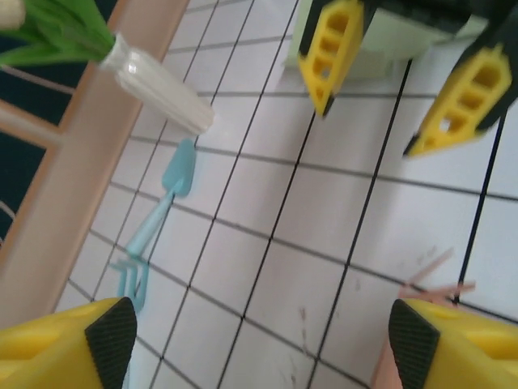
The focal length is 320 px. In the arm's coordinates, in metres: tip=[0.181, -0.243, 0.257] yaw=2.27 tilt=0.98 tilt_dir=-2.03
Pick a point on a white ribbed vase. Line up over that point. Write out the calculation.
White ribbed vase: pixel (139, 73)
Where the gripper would land: (401, 326)
Gap right in the image ≈ -0.241 m
Gap up in the image ≈ 0.301 m
Image right, in the arm's axes = (cos(yaw), sin(yaw)) = (cos(2.27), sin(2.27)) = (-0.644, 0.765)
Image up, in the arm's axes = (-sin(yaw), cos(yaw)) = (-0.765, -0.644)
Move = gap right × image right + gap up × image up = -0.241 × (-0.644, 0.765) + 0.301 × (-0.765, -0.644) = (-0.075, -0.378) m
Target = tip + move = (0.181, -0.243) + (-0.075, -0.378) = (0.106, -0.621) m
Length of the move = √((-0.075)² + (-0.378)²) = 0.385 m
Lined up before moving (within 0.02 m)? 0.385 ≥ 0.02, so no
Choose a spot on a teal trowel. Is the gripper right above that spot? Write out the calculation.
Teal trowel: pixel (176, 178)
Where the gripper would land: (401, 326)
Gap right in the image ≈ -0.300 m
Gap up in the image ≈ 0.223 m
Image right, in the arm's axes = (cos(yaw), sin(yaw)) = (cos(2.27), sin(2.27)) = (-0.644, 0.765)
Image up, in the arm's axes = (-sin(yaw), cos(yaw)) = (-0.765, -0.644)
Move = gap right × image right + gap up × image up = -0.300 × (-0.644, 0.765) + 0.223 × (-0.765, -0.644) = (0.023, -0.373) m
Target = tip + move = (0.181, -0.243) + (0.023, -0.373) = (0.204, -0.616) m
Length of the move = √(0.023² + (-0.373)²) = 0.374 m
Lined up (within 0.02 m)? 0.374 ≥ 0.02, so no
